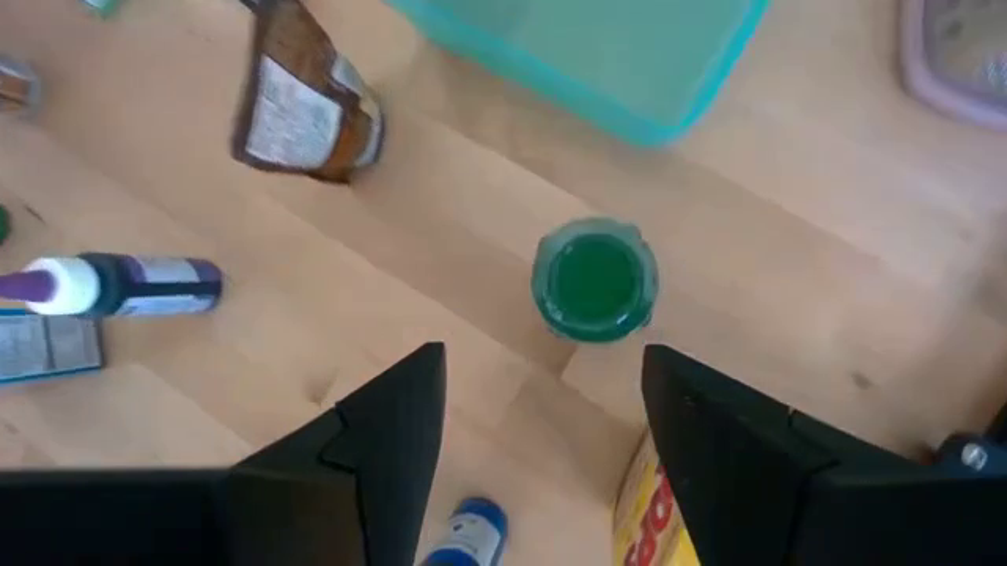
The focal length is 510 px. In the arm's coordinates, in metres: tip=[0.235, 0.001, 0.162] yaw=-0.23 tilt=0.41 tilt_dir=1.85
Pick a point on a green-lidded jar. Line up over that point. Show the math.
Green-lidded jar: pixel (593, 283)
Going straight down, the gripper lands at: (573, 332)
Offset right in the image ~ 0.007 m
Offset up in the image ~ 0.017 m
Image right, in the arm's axes = (cos(yaw), sin(yaw)) = (cos(-0.23), sin(-0.23)) = (0.974, -0.228)
Image up, in the arm's axes = (-sin(yaw), cos(yaw)) = (0.228, 0.974)
Move = offset right * image right + offset up * image up = 0.007 * (0.974, -0.228) + 0.017 * (0.228, 0.974) = (0.011, 0.015) m
New position = tip + move = (0.235, 0.001) + (0.011, 0.015) = (0.246, 0.016) m
Length of the move = sqrt(0.011**2 + 0.015**2) = 0.019 m
Lined up before moving (within 0.02 m)? 0.019 < 0.02, so yes
